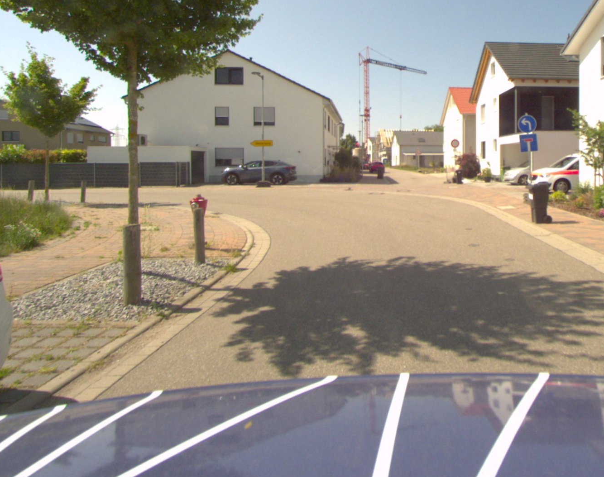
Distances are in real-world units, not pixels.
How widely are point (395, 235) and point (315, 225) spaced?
9.54ft

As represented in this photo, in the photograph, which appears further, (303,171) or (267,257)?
(303,171)

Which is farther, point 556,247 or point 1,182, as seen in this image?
point 1,182

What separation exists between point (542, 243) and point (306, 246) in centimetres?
477

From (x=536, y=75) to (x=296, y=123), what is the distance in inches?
641

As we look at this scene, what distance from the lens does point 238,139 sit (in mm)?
29941

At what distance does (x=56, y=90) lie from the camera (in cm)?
1799

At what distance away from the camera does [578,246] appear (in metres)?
6.73

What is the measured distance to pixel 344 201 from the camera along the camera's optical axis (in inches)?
682

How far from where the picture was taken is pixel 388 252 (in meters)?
7.70

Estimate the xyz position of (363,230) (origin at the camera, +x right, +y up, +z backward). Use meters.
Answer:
(1.57, 0.18, -10.25)

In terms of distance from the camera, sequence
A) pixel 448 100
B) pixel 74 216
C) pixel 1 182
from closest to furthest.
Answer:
pixel 74 216, pixel 1 182, pixel 448 100

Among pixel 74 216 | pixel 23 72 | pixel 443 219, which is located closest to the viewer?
pixel 443 219

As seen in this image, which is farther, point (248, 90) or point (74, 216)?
point (248, 90)

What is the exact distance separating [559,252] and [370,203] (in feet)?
31.7

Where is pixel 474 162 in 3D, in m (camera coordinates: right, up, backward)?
(13.46, 5.72, -29.82)

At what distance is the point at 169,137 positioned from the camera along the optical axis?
31200 mm

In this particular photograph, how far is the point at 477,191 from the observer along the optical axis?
61.9ft

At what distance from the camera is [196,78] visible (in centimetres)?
670

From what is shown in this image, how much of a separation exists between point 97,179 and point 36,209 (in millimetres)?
15836

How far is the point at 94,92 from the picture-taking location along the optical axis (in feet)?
60.0

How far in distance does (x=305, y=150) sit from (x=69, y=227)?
764 inches

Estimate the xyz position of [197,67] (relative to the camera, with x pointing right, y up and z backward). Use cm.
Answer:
(-160, 271, -677)
